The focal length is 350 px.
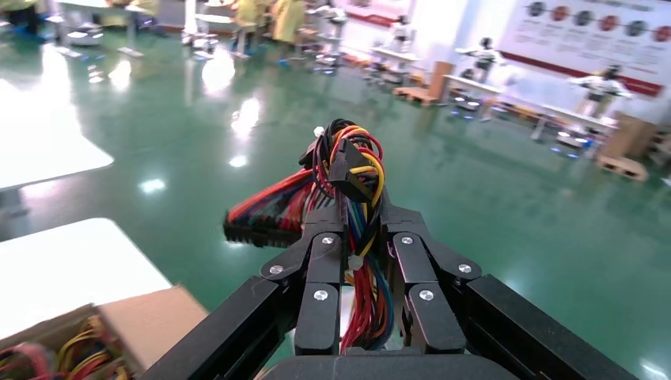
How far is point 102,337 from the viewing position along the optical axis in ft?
1.442

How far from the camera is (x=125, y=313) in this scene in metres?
0.495

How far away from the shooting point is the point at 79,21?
4785 mm

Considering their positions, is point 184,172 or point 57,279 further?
point 184,172

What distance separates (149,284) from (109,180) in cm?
168.2

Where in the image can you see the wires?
(353, 170)

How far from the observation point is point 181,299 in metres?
0.571

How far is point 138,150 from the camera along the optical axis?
261.4cm

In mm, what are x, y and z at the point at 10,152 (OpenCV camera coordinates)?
(-1179, -148, 1233)

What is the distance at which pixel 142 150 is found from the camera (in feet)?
8.601

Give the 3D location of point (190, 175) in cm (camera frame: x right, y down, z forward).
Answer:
(-106.3, -13.1, 247.8)

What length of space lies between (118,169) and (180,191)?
0.483 m

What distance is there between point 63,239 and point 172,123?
8.281 ft

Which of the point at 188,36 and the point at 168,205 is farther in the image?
the point at 188,36

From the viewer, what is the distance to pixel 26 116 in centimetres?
151.6

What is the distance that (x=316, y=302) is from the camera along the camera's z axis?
0.286 ft

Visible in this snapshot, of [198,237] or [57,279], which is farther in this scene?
[198,237]

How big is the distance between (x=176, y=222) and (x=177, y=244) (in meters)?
0.199
